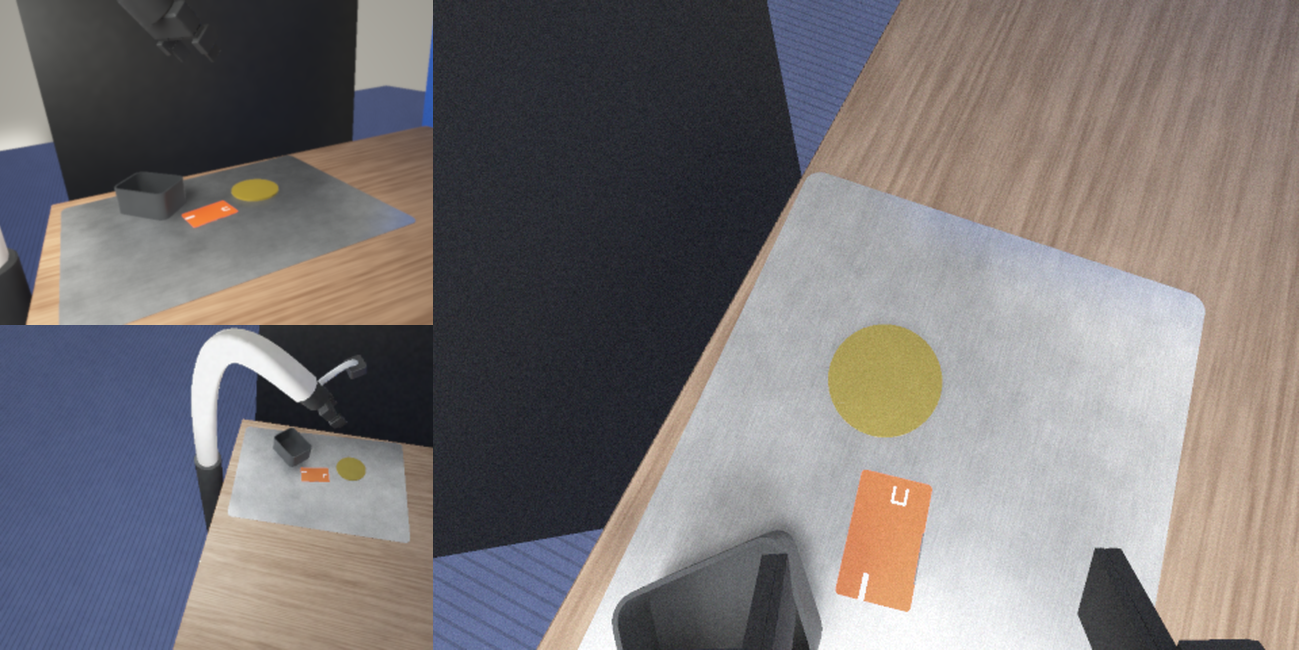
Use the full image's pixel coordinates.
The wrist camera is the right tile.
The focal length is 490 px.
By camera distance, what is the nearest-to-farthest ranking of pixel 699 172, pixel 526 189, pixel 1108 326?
pixel 1108 326 < pixel 526 189 < pixel 699 172

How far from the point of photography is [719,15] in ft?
2.467

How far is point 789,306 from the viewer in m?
0.408

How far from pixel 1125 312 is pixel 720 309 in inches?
38.03

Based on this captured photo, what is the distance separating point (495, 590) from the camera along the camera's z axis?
1158 millimetres

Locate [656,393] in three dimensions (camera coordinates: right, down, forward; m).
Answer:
(-0.450, 0.147, 1.049)

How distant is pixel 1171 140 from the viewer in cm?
46.3

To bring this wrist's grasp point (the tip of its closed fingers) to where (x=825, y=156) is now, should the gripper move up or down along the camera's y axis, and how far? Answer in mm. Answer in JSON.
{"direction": "up", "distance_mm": 214}

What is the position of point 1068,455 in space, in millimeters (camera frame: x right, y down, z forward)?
(154, 99, 372)

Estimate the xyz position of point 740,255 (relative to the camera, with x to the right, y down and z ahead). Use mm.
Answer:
(-301, -168, 1174)

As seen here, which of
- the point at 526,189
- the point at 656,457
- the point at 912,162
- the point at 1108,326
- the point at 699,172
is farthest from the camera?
the point at 699,172

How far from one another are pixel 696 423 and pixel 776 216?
990mm

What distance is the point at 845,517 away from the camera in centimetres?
35.7

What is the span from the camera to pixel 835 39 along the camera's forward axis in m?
1.691

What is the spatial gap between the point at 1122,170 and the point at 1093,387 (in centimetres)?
21.0

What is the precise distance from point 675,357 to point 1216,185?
98.1cm

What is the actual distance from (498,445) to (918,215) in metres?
0.657

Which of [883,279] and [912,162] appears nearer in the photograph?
[883,279]

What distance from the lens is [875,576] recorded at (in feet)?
1.132

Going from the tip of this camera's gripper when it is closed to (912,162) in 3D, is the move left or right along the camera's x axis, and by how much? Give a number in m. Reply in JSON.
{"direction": "right", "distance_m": 0.027}

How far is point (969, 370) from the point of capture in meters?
0.392

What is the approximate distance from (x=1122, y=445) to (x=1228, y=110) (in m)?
0.353

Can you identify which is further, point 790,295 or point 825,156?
point 825,156

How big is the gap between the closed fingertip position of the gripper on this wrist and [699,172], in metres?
0.886

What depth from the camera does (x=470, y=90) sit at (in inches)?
18.10

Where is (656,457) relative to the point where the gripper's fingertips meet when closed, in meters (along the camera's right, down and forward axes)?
(-0.175, 0.044, 0.262)
